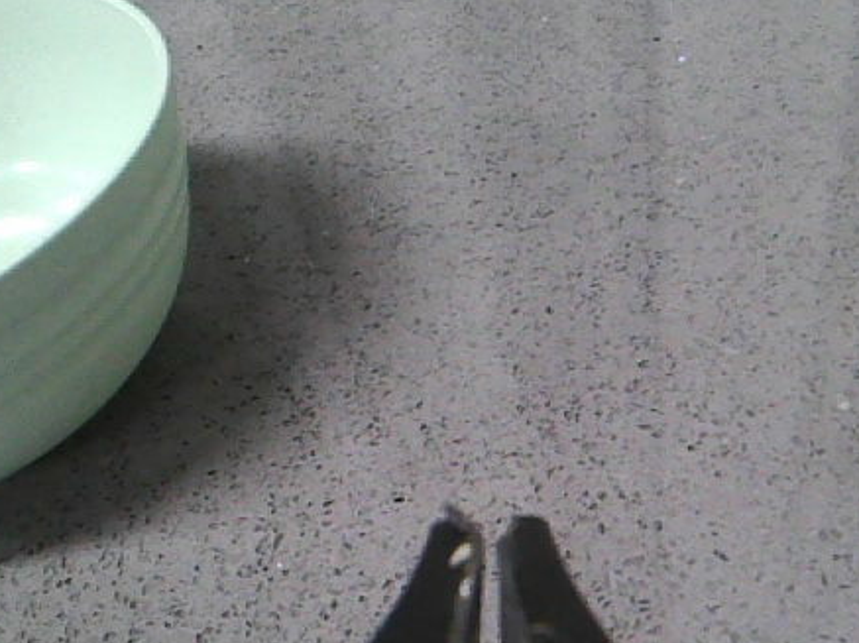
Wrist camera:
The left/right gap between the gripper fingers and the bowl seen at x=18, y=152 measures 17 cm left.
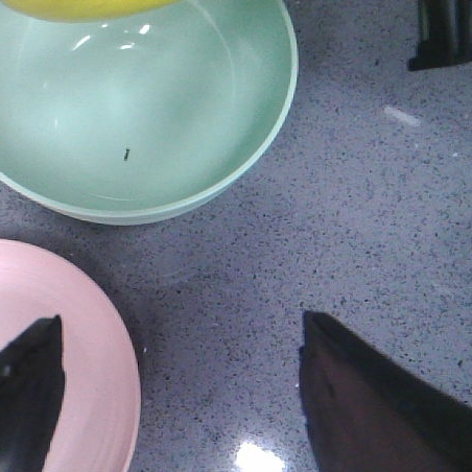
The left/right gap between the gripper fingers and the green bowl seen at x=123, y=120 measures 4 cm left.
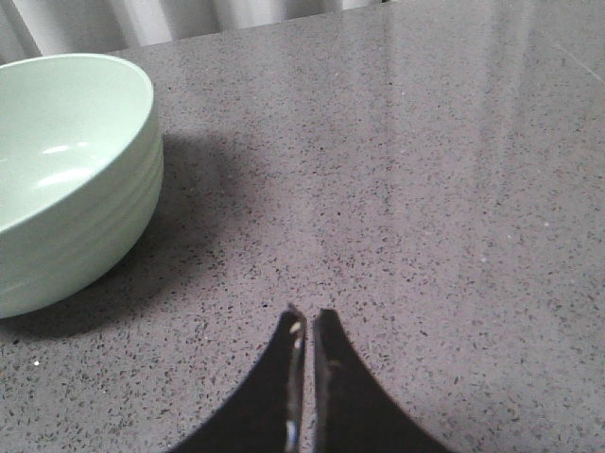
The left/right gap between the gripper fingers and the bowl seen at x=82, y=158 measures 17 cm left.
